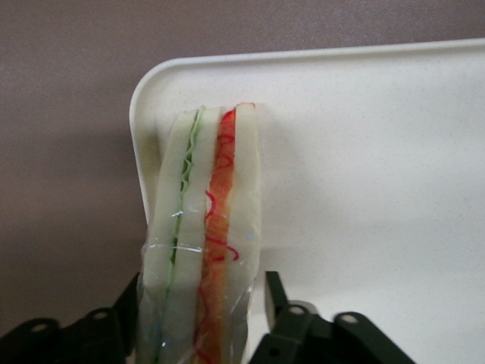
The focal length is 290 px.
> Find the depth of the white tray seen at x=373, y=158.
17.8 cm.
